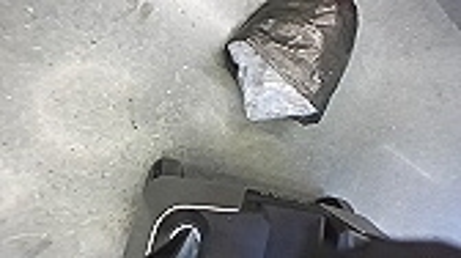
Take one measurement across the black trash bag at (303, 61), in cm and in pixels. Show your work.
Physical size ≈ 29.6 cm
Edges: (231, 61), (347, 61)
Size in pixels = 347 - 231 = 116 px
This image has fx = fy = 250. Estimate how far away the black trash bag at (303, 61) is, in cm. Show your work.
Depth = focal length * physical size / size in pixels = 250 * 29.6 / 116 = 63.8 cm
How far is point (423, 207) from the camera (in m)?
1.15
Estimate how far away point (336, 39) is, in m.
0.61
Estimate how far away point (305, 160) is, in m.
0.87
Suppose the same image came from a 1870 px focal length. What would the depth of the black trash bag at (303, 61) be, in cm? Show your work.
Depth = focal length * physical size / size in pixels = 1870 * 29.6 / 116 = 477.2 cm
